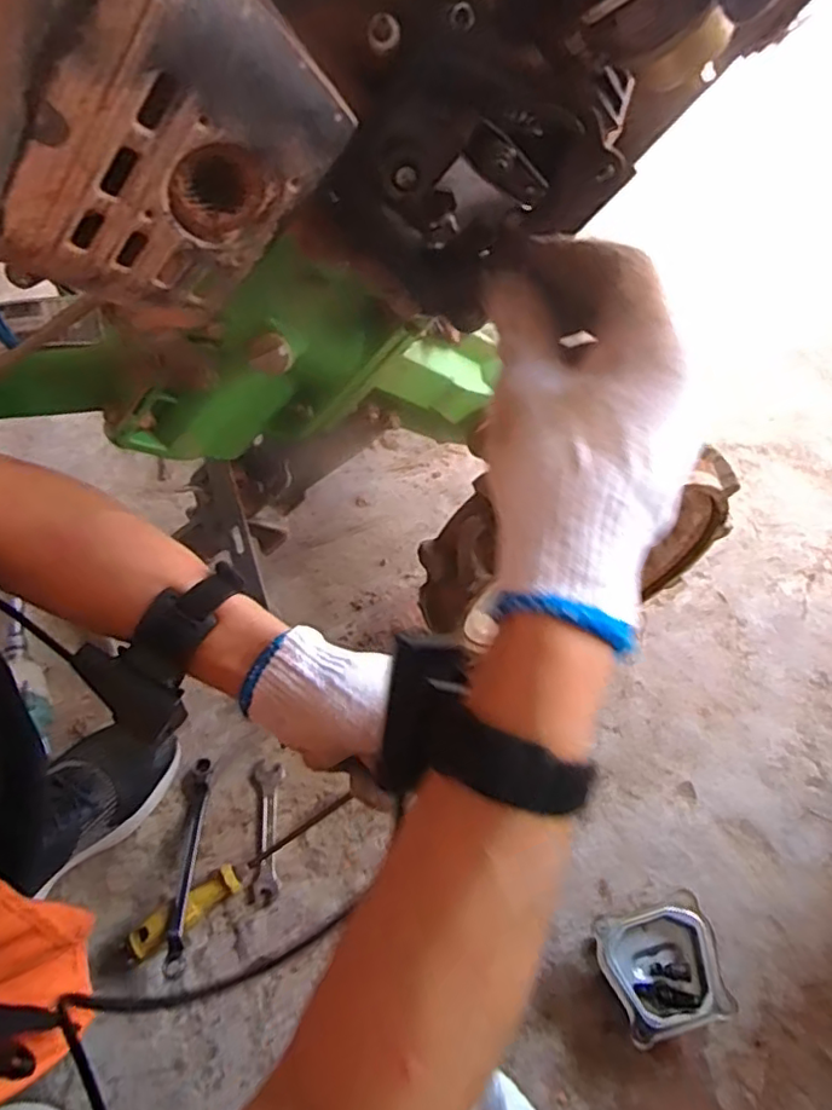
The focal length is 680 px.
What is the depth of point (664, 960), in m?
0.63
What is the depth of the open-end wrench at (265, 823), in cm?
72.8
